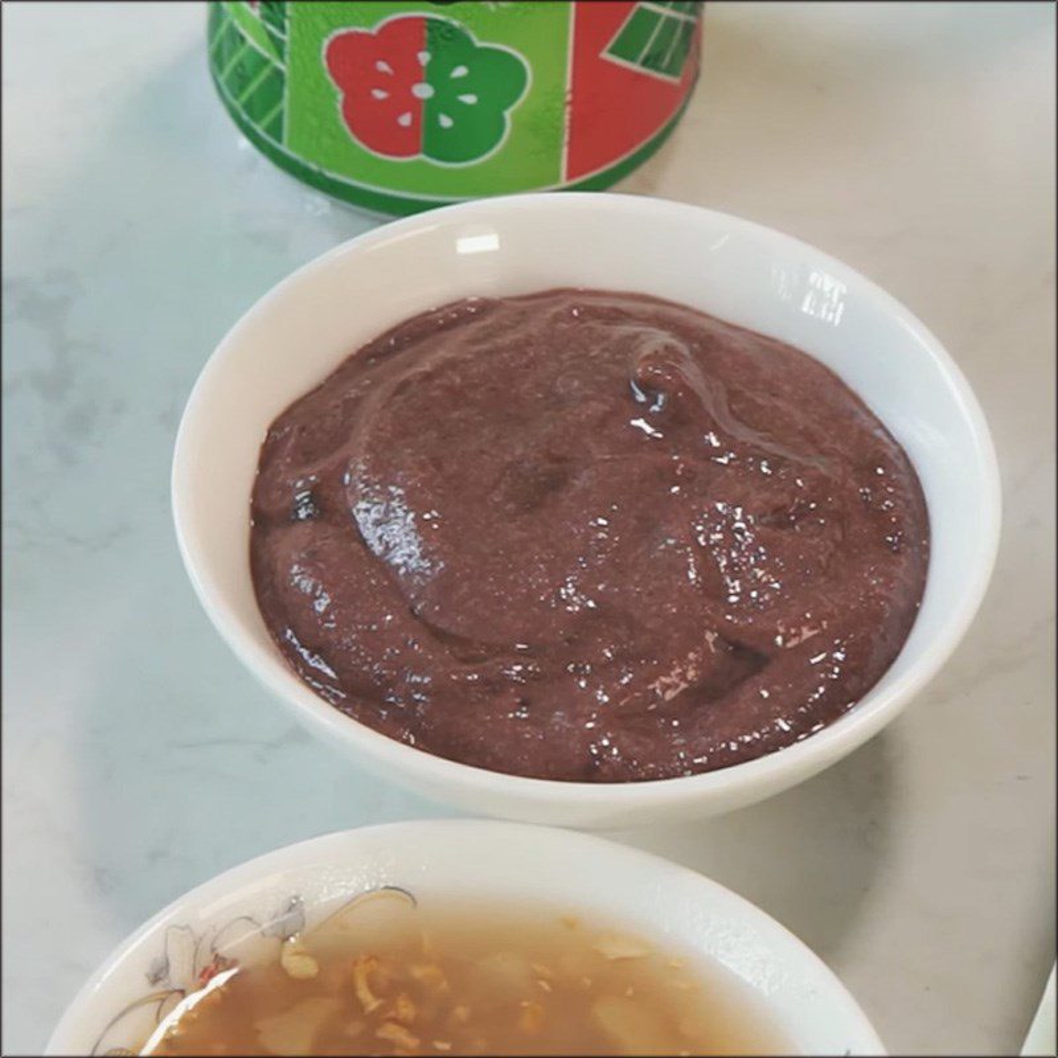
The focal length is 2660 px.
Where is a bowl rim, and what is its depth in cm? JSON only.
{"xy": [548, 787], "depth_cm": 34.5}
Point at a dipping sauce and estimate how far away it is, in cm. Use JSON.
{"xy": [589, 538], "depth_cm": 36.6}
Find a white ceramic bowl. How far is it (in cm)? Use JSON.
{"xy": [589, 259], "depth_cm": 41.3}
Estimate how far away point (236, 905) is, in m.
0.34
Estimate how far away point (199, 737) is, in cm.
40.7
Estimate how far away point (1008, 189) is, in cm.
49.1
